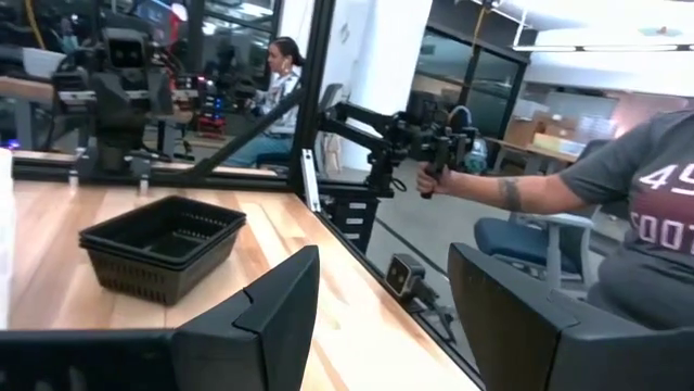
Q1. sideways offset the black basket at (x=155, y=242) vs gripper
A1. Left: 0.266 meters

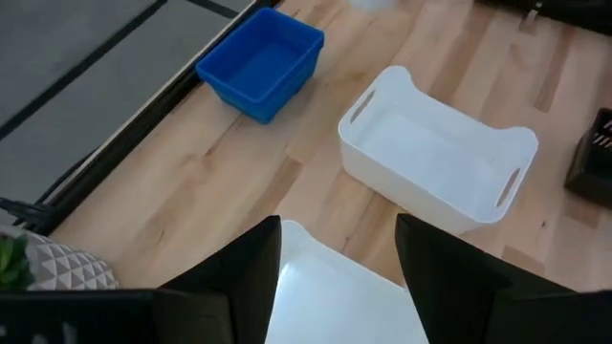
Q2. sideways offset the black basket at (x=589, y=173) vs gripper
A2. Right: 0.314 meters

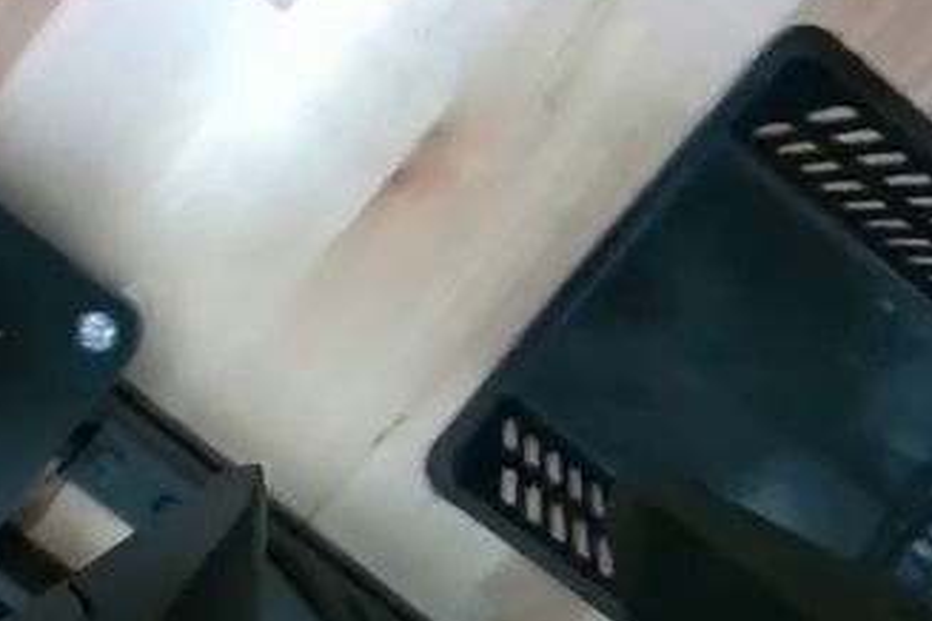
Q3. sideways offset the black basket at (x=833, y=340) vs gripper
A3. Right: 0.111 meters

